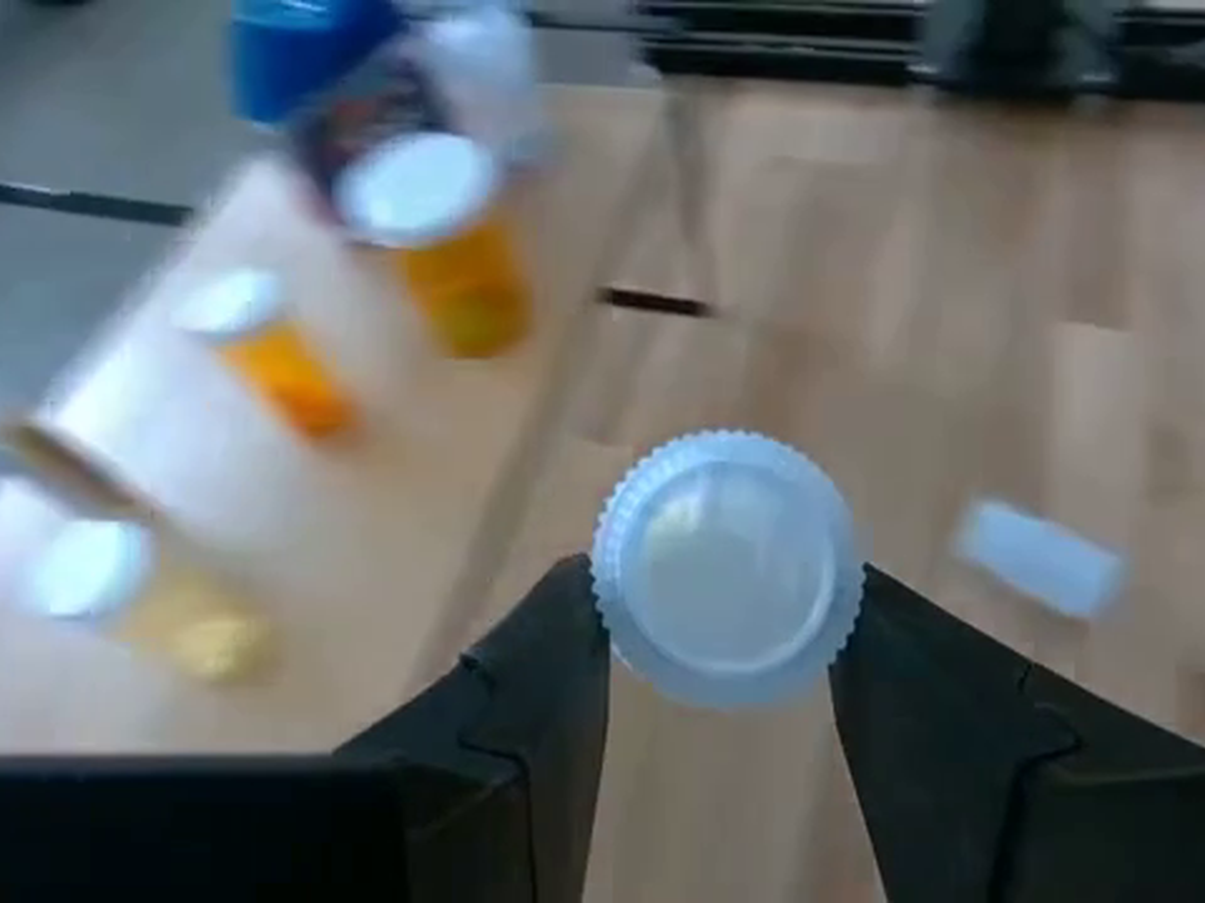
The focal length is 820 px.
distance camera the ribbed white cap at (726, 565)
91 mm
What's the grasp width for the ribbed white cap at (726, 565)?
31 mm
